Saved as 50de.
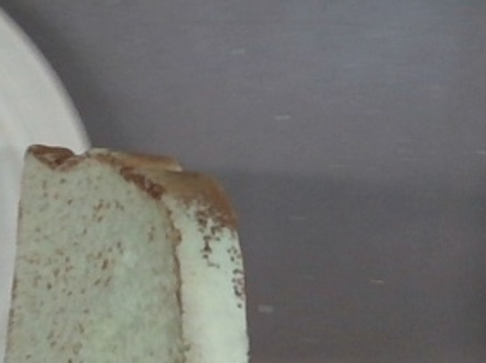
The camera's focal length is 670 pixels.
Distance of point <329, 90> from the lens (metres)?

0.399

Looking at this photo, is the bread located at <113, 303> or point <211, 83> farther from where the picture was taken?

point <211, 83>

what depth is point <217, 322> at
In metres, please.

0.153

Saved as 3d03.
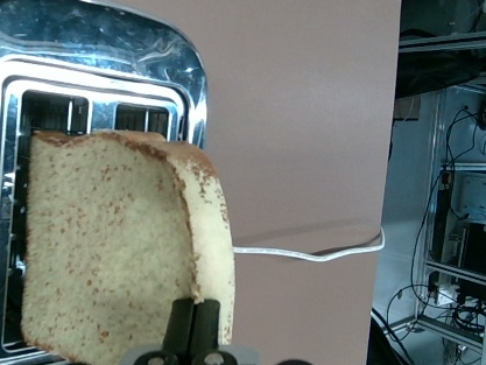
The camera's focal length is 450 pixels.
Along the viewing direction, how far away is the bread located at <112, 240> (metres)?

0.182

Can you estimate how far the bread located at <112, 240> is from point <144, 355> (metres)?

0.070

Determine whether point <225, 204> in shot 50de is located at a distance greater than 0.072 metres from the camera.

Yes.

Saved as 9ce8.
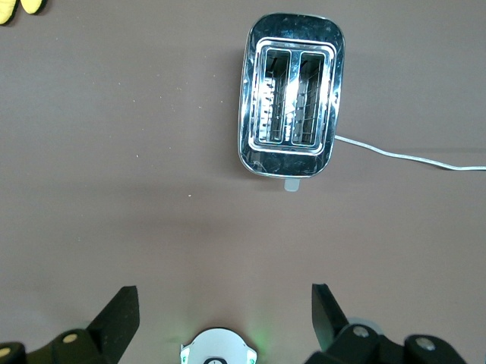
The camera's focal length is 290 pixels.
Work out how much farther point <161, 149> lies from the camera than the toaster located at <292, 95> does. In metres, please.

0.200

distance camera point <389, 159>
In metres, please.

0.646

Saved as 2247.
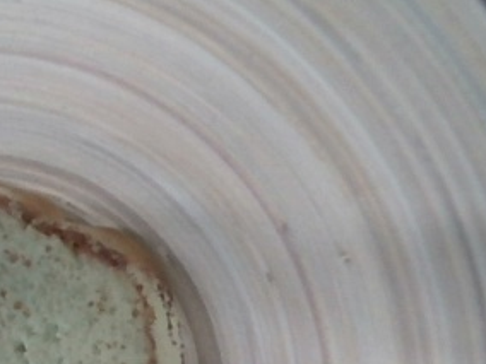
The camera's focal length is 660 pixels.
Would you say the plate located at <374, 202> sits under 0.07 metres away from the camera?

No.

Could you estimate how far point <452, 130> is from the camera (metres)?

0.147

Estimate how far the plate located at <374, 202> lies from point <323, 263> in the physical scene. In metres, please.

0.018

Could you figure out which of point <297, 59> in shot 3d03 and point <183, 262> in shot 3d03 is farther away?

point <297, 59> in shot 3d03

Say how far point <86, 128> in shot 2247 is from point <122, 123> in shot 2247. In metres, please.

0.009

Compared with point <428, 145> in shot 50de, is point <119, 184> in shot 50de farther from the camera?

No.

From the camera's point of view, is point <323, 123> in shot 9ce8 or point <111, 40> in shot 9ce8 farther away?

point <111, 40> in shot 9ce8

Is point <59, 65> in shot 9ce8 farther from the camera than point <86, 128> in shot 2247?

Yes.

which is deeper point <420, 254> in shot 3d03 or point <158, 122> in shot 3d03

point <420, 254> in shot 3d03

